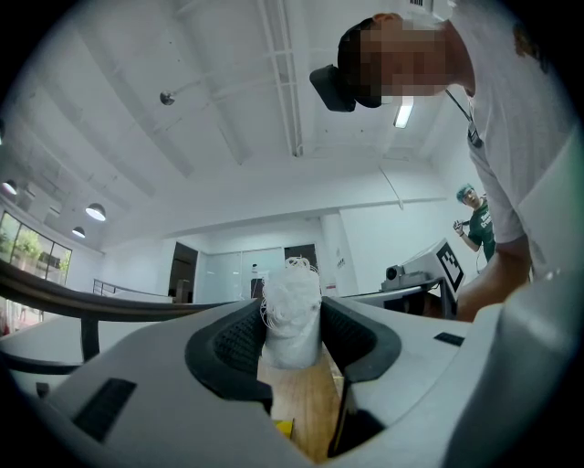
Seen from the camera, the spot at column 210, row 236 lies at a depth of 14.6 feet.
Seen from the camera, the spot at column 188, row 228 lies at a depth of 7.8 feet.
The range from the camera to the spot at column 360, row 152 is 8.6 feet.
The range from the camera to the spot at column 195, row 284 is 11.3 feet.
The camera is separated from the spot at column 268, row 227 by 14.5 feet.
